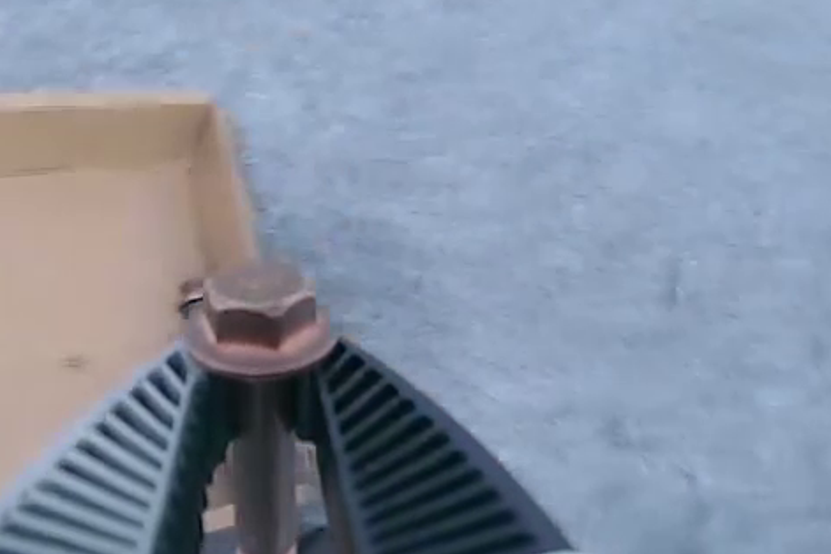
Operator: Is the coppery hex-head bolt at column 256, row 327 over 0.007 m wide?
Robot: Yes.
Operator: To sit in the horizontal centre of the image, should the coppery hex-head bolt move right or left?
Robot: Right.
